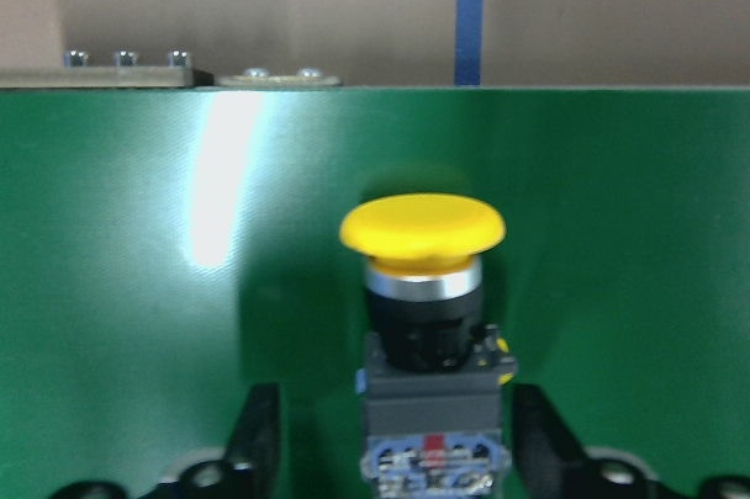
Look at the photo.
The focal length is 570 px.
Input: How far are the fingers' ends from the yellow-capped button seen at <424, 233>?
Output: Close to 0.054 m.
